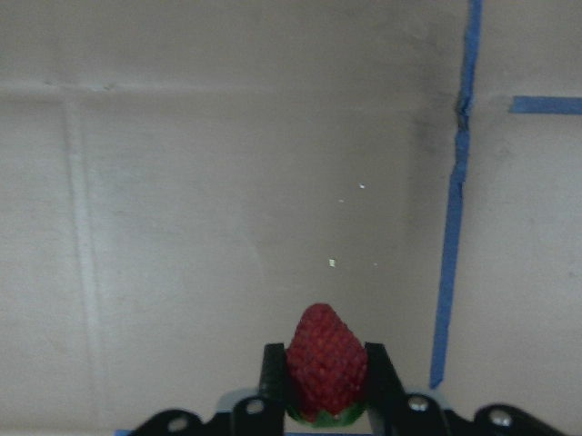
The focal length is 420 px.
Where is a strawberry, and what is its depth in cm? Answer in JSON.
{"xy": [326, 356], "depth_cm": 13.4}
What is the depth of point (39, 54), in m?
0.245
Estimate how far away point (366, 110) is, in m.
0.255
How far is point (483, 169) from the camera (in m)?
0.263
